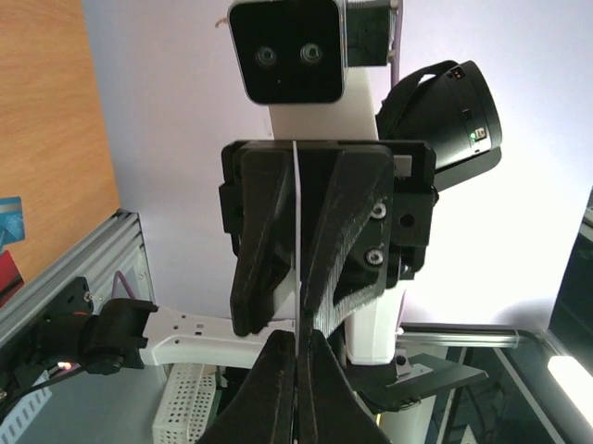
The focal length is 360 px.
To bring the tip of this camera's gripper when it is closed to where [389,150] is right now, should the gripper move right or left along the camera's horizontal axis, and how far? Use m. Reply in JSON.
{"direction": "right", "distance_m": 0.042}

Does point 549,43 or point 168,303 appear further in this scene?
point 168,303

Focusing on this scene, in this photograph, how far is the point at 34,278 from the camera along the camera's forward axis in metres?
0.47

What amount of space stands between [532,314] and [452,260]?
0.24 m

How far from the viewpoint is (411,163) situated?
0.534ft

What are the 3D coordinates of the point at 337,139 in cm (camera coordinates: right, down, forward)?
(2.1, -3.8, 17.3)

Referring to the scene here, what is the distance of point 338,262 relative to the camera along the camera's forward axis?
0.11 meters

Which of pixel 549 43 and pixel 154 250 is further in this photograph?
pixel 154 250

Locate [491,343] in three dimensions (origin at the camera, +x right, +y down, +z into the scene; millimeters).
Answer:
(450, 283, 817)

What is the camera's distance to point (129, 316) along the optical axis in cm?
45.8

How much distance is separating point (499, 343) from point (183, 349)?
71.7 cm

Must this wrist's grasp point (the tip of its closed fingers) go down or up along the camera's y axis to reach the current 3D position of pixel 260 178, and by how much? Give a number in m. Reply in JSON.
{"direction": "up", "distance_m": 0.050}

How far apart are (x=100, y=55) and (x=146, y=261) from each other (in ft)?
1.36

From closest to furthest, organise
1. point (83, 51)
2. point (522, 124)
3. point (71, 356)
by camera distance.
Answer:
1. point (71, 356)
2. point (83, 51)
3. point (522, 124)

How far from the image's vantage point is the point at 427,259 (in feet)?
2.50

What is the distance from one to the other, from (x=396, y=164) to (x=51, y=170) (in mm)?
501

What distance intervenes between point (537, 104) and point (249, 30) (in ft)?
2.18

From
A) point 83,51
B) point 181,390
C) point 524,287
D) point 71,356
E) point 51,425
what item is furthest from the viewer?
point 181,390

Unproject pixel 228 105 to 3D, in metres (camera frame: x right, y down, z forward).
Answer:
(-0.115, -0.200, 0.639)

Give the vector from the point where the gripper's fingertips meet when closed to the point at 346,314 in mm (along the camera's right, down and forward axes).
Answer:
(19, 2, 39)

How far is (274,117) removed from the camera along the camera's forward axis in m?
0.17

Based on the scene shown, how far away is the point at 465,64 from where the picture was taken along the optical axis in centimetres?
21.7

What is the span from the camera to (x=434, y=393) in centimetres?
65.5

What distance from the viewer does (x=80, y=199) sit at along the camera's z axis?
55.7 cm

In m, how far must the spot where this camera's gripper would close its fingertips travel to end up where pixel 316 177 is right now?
0.08

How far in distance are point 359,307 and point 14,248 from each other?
461mm

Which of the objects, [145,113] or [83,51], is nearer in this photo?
[83,51]
